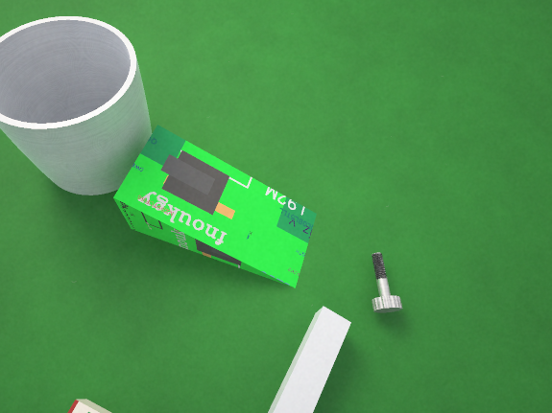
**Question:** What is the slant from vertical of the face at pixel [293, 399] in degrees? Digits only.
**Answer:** 90

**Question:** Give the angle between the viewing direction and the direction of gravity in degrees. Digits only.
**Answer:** 27

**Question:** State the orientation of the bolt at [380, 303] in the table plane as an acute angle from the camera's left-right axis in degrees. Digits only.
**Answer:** 86

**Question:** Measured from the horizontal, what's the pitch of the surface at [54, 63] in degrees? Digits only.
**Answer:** 88

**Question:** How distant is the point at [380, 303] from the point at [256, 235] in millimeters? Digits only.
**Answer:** 96

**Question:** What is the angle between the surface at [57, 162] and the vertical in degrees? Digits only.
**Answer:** 2

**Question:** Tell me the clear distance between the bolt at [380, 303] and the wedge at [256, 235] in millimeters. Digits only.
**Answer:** 47

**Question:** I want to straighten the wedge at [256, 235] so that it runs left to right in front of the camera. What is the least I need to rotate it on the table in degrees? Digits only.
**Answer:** 17

